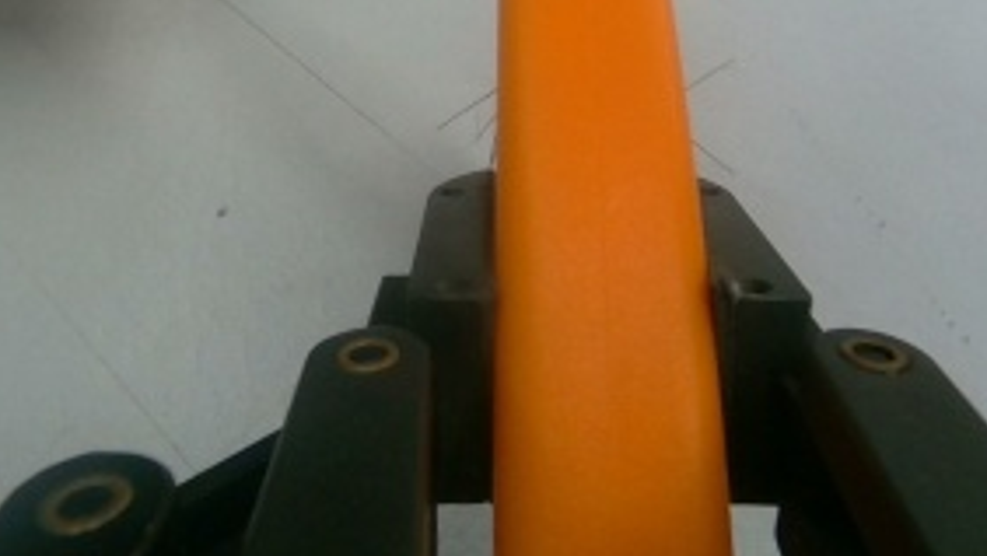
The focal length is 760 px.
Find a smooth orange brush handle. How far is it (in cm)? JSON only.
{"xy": [614, 491], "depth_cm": 6.9}
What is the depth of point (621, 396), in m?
0.073
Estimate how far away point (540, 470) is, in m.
0.071
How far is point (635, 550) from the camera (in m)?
0.067
